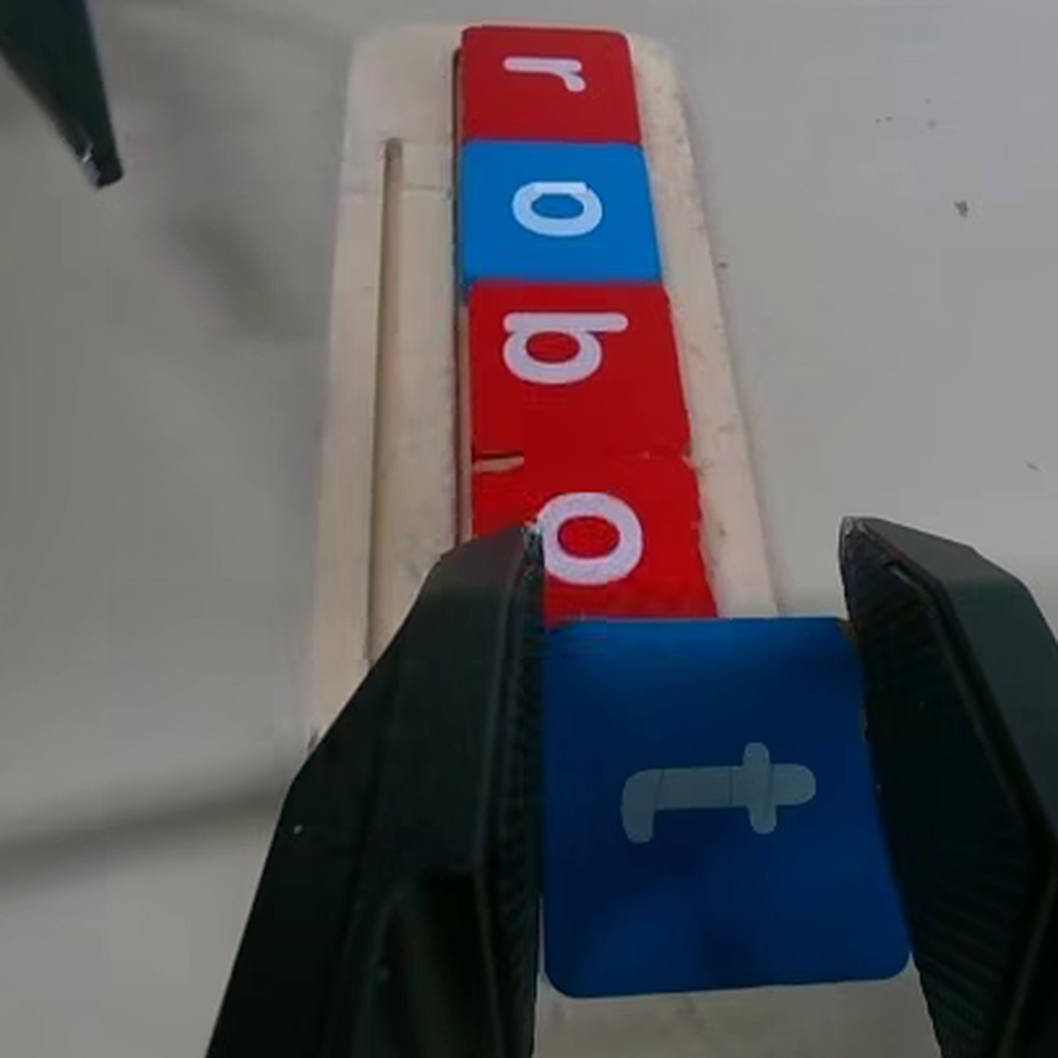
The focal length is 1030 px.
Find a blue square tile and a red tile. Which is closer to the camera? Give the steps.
Blue square tile: at (715, 843), depth: about 9.1 cm
Red tile: at (535, 84), depth: about 18.8 cm
Depths: 9.1 < 18.8
Answer: blue square tile
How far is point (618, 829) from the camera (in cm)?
9.0
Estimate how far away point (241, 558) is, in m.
0.144
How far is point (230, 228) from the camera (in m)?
0.177
